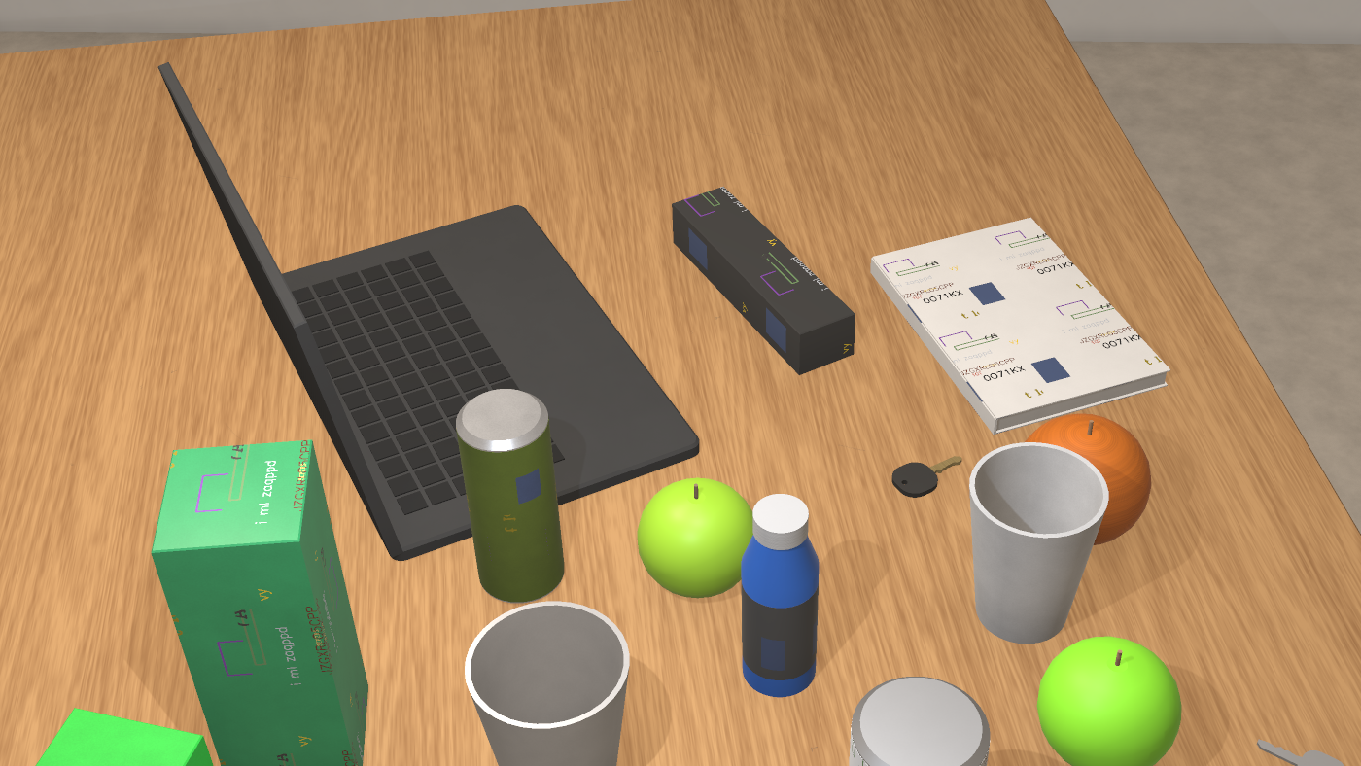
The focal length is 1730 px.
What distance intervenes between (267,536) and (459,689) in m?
0.217

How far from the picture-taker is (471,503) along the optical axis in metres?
1.009

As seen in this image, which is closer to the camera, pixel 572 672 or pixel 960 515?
pixel 572 672

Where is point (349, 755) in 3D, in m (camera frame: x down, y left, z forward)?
(0.201, 0.179, 0.933)

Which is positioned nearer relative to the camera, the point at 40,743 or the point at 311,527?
the point at 311,527

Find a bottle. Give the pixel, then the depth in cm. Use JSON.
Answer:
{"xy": [780, 599], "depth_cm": 93.9}

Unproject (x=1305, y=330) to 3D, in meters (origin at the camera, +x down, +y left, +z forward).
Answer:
(-0.079, -0.952, 2.631)

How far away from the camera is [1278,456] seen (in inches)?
44.60

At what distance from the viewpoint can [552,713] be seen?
3.165ft

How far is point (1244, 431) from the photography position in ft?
3.781

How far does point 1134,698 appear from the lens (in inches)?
35.52

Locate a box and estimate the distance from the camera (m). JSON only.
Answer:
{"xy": [262, 605], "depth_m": 0.852}

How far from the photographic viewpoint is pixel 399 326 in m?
1.245

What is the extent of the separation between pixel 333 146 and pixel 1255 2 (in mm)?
2306

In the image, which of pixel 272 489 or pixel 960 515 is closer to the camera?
pixel 272 489

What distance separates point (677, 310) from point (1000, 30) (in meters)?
0.497

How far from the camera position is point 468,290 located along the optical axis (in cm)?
127.7

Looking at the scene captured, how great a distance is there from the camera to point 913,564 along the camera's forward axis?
3.508ft

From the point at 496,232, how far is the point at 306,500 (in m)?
0.511
